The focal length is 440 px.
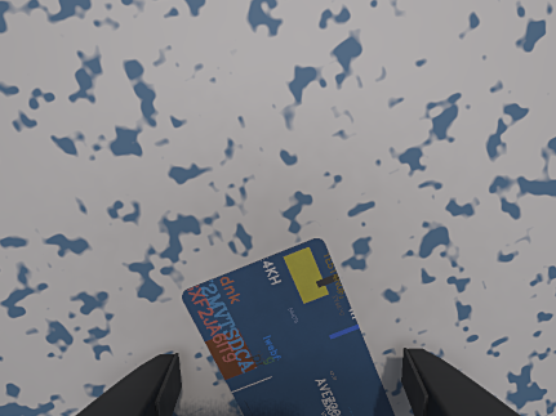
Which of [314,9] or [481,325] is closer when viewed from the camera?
[314,9]

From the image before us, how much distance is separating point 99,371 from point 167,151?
8.6 centimetres

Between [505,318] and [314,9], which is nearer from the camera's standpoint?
[314,9]

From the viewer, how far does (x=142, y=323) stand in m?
0.158

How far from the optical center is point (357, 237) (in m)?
0.152

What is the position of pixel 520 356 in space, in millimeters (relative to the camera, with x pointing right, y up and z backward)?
(94, -58, -166)

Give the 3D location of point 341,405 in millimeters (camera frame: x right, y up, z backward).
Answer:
(25, -77, -169)

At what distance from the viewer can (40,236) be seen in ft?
0.488

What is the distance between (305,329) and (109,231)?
0.076m

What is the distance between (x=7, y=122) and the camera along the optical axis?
0.139 metres

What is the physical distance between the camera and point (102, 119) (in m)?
0.139

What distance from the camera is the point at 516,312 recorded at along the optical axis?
161 mm

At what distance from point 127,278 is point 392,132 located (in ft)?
0.337

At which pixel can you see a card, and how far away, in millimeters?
[290, 345], 161 millimeters

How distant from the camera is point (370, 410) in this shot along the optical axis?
6.69 inches

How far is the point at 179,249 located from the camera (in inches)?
5.95

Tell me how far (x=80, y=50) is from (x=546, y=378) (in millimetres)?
204
